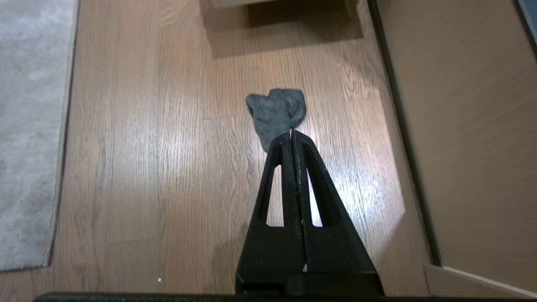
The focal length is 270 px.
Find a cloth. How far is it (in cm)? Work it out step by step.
Position in the image: (275, 110)
Opposite edges: (254, 124), (306, 107)
Span in the image = sqrt((306 - 254)**2 + (124 - 107)**2) = 55 px
Real span ~ 14.0 cm
Distance from the camera = focal length * real span / span in the image = 270 * 14.0 / 55 = 68.7 cm
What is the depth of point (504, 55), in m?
0.350
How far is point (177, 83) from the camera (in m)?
0.763
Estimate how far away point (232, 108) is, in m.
0.727
